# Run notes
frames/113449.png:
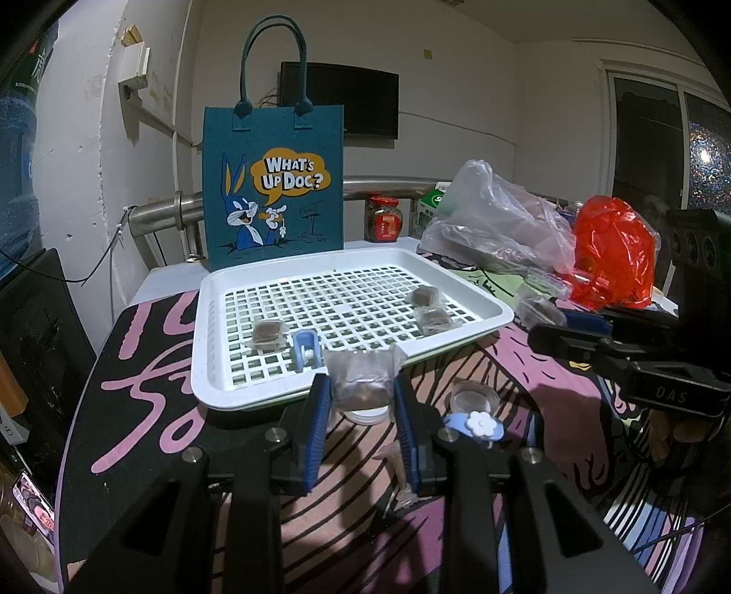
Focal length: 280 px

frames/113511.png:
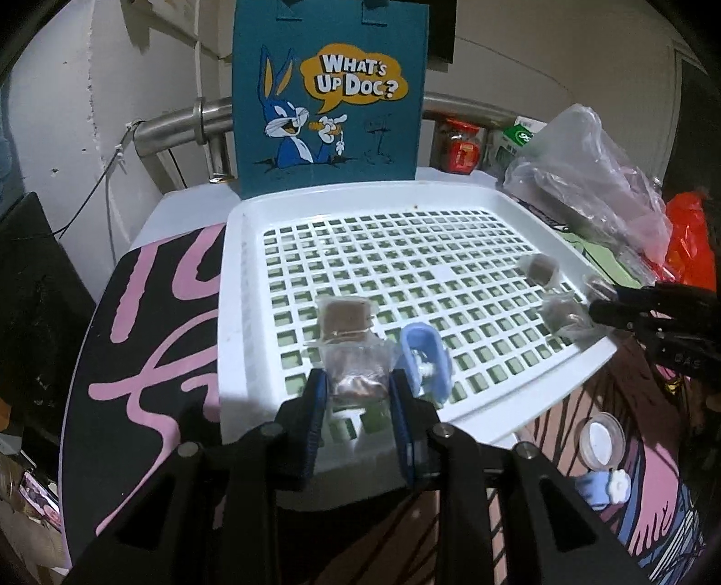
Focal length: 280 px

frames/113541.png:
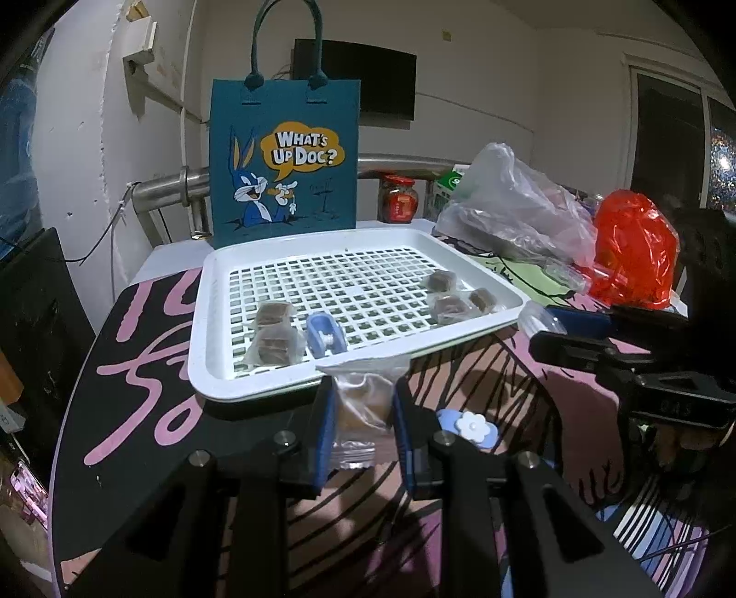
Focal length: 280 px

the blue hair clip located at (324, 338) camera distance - 20.8 cm.
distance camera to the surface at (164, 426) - 15.4 cm.
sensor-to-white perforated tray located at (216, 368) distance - 18.5 cm.
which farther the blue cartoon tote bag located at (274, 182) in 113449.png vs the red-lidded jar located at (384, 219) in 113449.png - The red-lidded jar.
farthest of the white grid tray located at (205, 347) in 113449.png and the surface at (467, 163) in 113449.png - The surface at (467, 163) in 113449.png.
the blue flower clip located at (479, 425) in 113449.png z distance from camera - 16.5 cm.
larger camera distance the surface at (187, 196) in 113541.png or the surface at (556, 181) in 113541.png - The surface at (556, 181) in 113541.png.
